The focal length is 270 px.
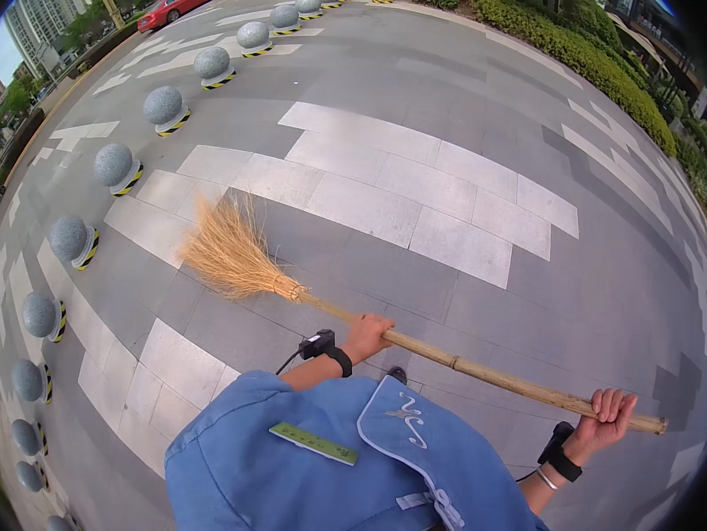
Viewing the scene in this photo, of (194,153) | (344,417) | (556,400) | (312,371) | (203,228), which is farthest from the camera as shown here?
(194,153)

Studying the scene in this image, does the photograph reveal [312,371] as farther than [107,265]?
No

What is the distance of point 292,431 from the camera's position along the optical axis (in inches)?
7.13

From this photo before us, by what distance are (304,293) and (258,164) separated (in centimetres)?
122.1

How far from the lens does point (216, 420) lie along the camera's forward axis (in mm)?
159

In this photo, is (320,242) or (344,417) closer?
(344,417)

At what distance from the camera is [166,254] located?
1.396 m

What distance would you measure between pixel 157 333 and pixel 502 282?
6.591 ft

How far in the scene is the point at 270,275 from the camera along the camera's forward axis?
3.059 feet

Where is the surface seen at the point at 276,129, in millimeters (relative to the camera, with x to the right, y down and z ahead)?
(-559, -1015, 1792)

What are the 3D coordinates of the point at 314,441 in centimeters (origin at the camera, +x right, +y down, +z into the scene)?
(-2.8, 13.6, 17.7)

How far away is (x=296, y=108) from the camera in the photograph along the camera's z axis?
187.3 centimetres

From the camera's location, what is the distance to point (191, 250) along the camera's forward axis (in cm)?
126.1

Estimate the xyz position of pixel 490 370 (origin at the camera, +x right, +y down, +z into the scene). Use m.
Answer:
(0.212, 0.161, 0.360)

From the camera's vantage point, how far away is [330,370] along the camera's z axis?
434 mm

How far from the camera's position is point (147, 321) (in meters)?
1.254

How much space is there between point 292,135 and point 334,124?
0.314 metres

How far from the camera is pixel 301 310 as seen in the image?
126.7 centimetres

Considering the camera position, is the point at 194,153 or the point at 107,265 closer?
the point at 107,265

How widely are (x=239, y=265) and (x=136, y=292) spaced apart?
0.967m

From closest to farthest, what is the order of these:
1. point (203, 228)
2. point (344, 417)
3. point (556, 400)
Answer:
point (344, 417), point (556, 400), point (203, 228)

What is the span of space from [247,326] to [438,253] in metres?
1.080

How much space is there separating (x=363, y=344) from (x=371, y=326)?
0.143 ft
